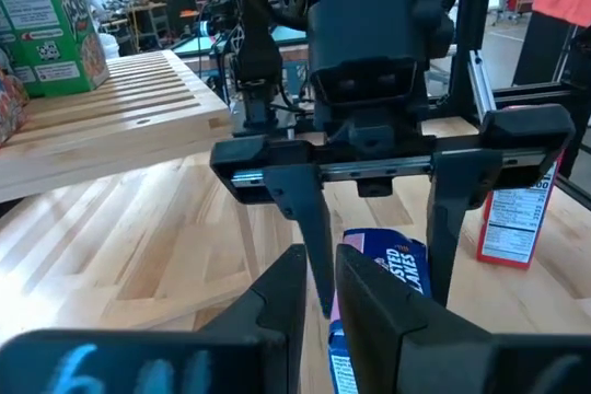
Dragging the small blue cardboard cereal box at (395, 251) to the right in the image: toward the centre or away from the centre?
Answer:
Away from the centre
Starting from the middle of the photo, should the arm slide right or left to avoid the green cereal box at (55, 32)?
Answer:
Right
